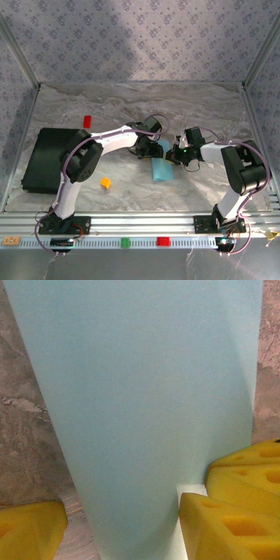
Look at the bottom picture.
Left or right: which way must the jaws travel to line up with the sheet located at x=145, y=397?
right
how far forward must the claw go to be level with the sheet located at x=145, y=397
around 9 mm
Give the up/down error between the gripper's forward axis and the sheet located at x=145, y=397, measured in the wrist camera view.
44 mm up
